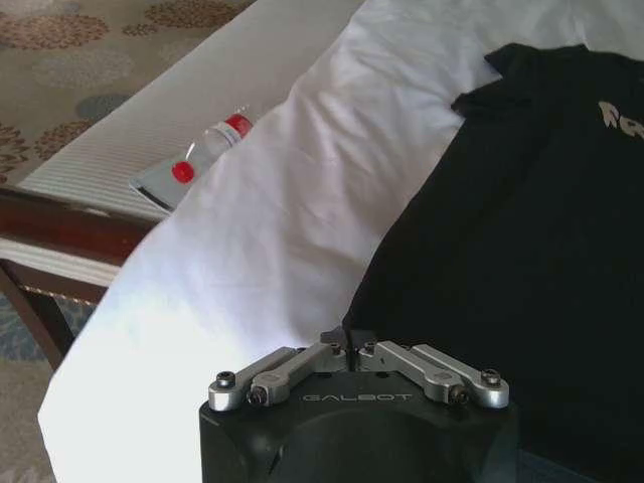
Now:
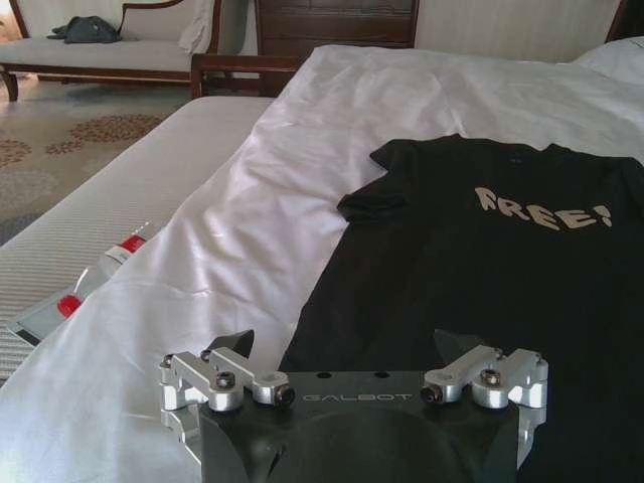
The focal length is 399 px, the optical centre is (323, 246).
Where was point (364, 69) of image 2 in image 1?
out of view
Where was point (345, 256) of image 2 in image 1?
[462, 149]
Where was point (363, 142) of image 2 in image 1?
[476, 44]
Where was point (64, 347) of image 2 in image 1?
[219, 188]
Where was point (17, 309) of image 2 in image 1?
[132, 170]
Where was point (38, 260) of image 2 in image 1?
[144, 129]
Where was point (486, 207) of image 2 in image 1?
[608, 123]
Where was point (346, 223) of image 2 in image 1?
[461, 120]
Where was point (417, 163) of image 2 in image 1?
[537, 70]
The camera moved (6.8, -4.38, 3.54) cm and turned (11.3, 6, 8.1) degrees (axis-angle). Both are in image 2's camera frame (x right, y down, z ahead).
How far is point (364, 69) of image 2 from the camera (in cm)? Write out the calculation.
Same point in image 1: out of view, so can't triangulate
Estimated depth ≈ 121.0 cm
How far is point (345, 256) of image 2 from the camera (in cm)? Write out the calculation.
Same point in image 1: (462, 149)
Lens distortion: small
Without the rotation = (462, 149) rotated by (-11.3, -6, -8.1) degrees = (405, 216)
Disparity in x = 405 - 345 = 60 px
Pixels from centre = 405 - 323 = 82 px
Depth = (focal length * move right - pixels from centre * move ahead) / disparity = (399 * 6.8 - 82 * 3.54) / 60 = (2713.2 - 290.28) / 60 = 2422.92 / 60 = 40.4 cm
